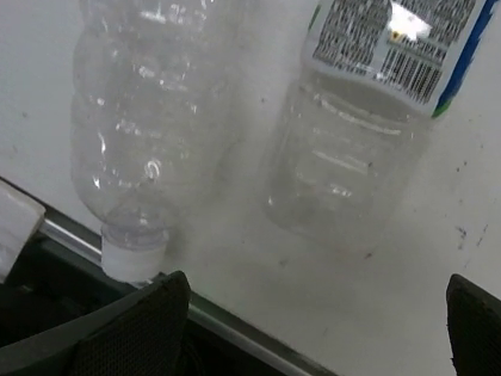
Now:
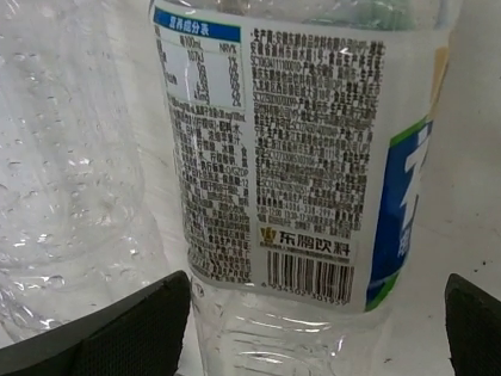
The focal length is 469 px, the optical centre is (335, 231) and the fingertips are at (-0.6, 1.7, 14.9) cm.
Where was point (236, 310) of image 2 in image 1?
[338, 104]
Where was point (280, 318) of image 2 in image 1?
[369, 114]
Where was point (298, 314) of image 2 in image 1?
[386, 111]
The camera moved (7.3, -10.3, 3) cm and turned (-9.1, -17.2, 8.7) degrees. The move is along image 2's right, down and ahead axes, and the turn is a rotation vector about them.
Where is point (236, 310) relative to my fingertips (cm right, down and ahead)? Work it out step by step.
Same point in image 1: (338, 104)
Lens distortion: small
Without the rotation = (338, 104) rotated by (9.1, 17.2, -8.7) degrees = (460, 2)
Shift in y = 2 - 310 = -308 px
Pixels from centre = 2 - 231 = -229 px
Depth = (focal length · move down - pixels from centre · move ahead) / shift = (469 · (-10.3) - (-229) · 3) / (-308) = (-4830.7 - (-687)) / (-308) = -4143.7 / (-308) = 13.5 cm
Right of the camera = (x - centre x) · depth / focal length = (236 - 335) · 13.5 / 469 = -2.8 cm
Down from the camera = (y - centre y) · depth / focal length = (310 - 231) · 13.5 / 469 = 2.3 cm
From the fingertips = (right, down, depth) - fingertips = (-2.8, 2.3, 13.5) - (-0.6, 1.7, 14.9) = (-2.2, 0.6, -1.4) cm
Between the fingers? maybe
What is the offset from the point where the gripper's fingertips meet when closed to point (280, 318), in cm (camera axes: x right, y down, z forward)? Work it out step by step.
Same point in image 1: (369, 114)
Lens distortion: small
Without the rotation = (369, 114) rotated by (9.1, 17.2, -8.7) degrees = (497, 4)
Shift in y = 4 - 318 = -314 px
Pixels from centre = 4 - 231 = -227 px
Depth = (focal length · move down - pixels from centre · move ahead) / shift = (469 · (-10.3) - (-227) · 3) / (-314) = (-4830.7 - (-681)) / (-314) = -4149.7 / (-314) = 13.2 cm
Right of the camera = (x - centre x) · depth / focal length = (280 - 335) · 13.2 / 469 = -1.5 cm
Down from the camera = (y - centre y) · depth / focal length = (318 - 231) · 13.2 / 469 = 2.4 cm
From the fingertips = (right, down, depth) - fingertips = (-1.5, 2.4, 13.2) - (-0.6, 1.7, 14.9) = (-0.9, 0.7, -1.7) cm
Between the fingers? yes
